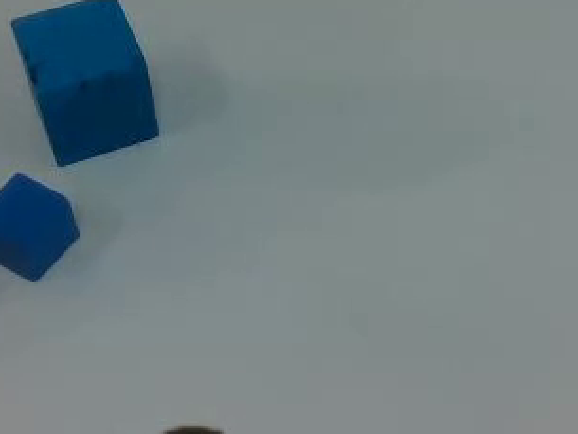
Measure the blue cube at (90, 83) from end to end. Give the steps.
True span ≈ 6.6 cm
Edges: (67, 7), (111, 148)
Apparent span = √((111 − 67)² + (148 − 7)²) = 148 px
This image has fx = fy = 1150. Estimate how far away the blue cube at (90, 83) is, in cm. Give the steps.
Distance = focal length × true span / apparent span = 1150 × 6.6 / 148 = 51.3 cm
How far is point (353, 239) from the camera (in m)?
0.489
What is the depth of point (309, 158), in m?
0.520
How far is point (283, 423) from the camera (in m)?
0.434
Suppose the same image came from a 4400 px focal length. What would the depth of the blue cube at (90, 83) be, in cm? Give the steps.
Distance = focal length × true span / apparent span = 4400 × 6.6 / 148 = 196.2 cm
